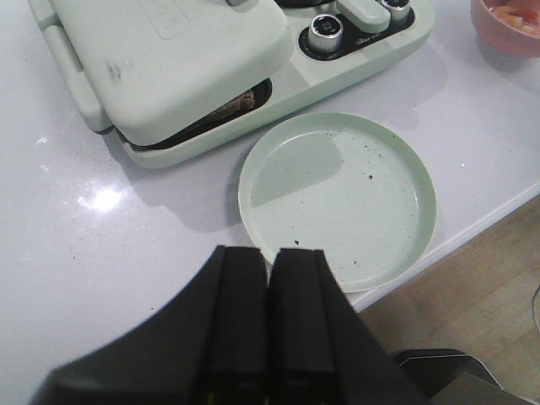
<question>I need to know which of pixel 426,60 and the green plate at 337,198 is farther from the camera. Reply in plain English.</question>
<answer>Pixel 426,60 lies farther out.</answer>
<question>Quick one: depth of pixel 499,185? Reply in plain English.</question>
<answer>Looks like 16.5 in.</answer>
<question>Please report the distance between the lens and pixel 18,359. Reply in plain English.</question>
<answer>13.1 in from the camera.</answer>
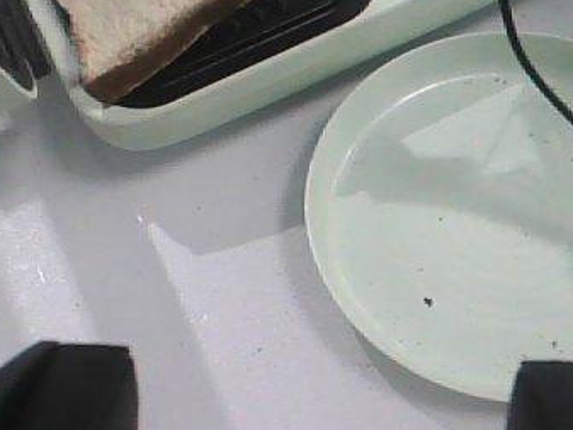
<question>Quick one: depth of the round pale green plate at 524,215? Reply in plain English.</question>
<answer>Looks like 14.7 in.</answer>
<question>Please report the distance between the lens and pixel 415,354. Reply in plain English.</question>
<answer>13.7 in from the camera.</answer>
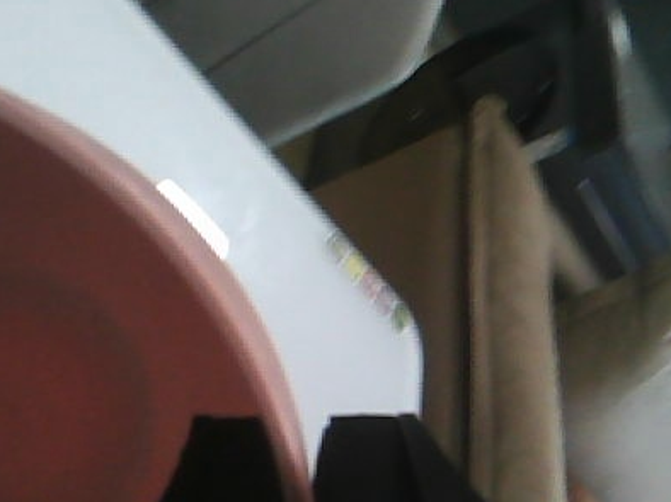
<question>Quick one: depth of pixel 280,378? Reply in plain English.</question>
<answer>Looks like 4.3 in.</answer>
<question>Please report the distance between the lens and the pink bowl at 40,426. Reply in plain English.</question>
<answer>6.4 in from the camera.</answer>
